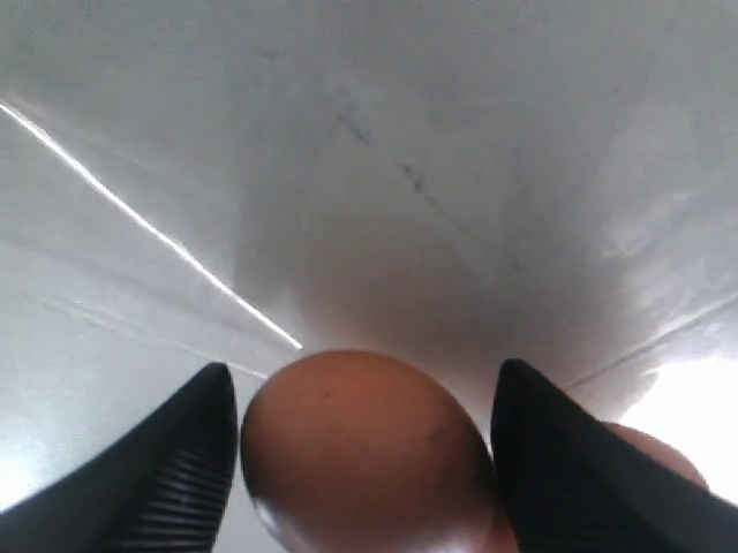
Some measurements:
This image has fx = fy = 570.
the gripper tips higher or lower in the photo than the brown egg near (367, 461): higher
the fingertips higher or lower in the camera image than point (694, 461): higher
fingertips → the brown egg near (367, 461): 22 mm
